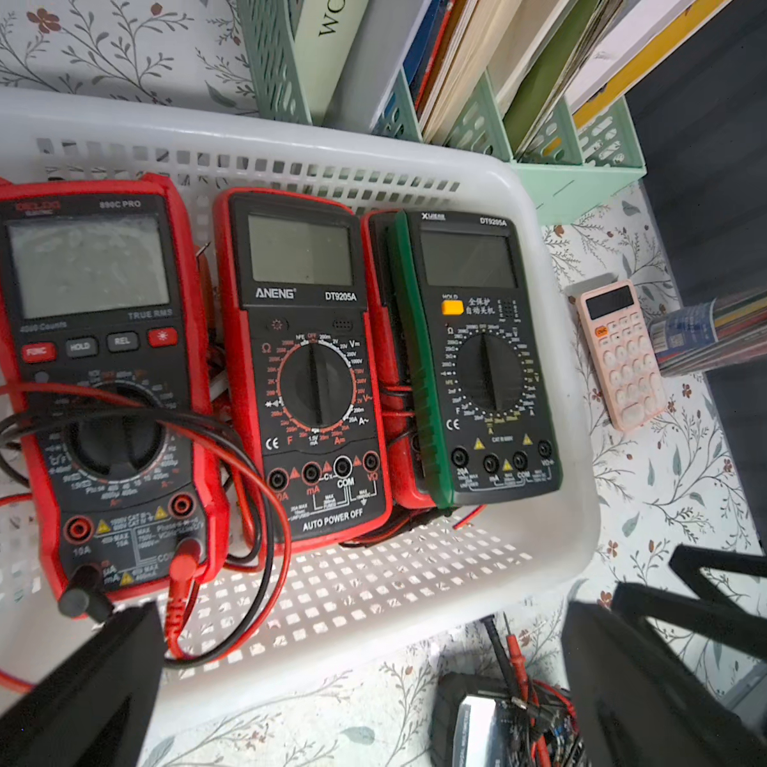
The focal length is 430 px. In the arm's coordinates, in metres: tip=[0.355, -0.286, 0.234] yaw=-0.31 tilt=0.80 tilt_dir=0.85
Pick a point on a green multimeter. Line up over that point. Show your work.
Green multimeter: pixel (480, 358)
Where the gripper would land: (258, 559)
Gap right in the picture ≈ 0.119 m
Gap up in the picture ≈ 0.100 m
Picture right, in the arm's axes = (cos(yaw), sin(yaw)) = (cos(-0.31), sin(-0.31)) = (0.952, -0.305)
Picture up, in the arm's axes = (-sin(yaw), cos(yaw)) = (0.305, 0.952)
Move = gap right × picture right + gap up × picture up = 0.119 × (0.952, -0.305) + 0.100 × (0.305, 0.952) = (0.144, 0.059) m
Target = tip + move = (0.355, -0.286) + (0.144, 0.059) = (0.499, -0.227) m
Distance to move = √(0.144² + 0.059²) = 0.156 m
Lined up to begin with (within 0.02 m)? 0.156 ≥ 0.02, so no
